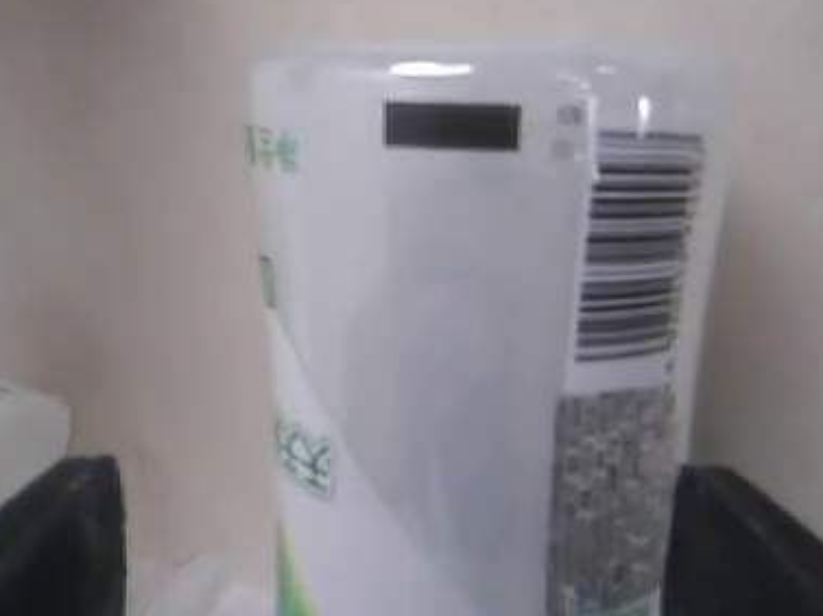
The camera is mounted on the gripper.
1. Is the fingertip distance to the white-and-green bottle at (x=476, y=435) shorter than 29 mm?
yes
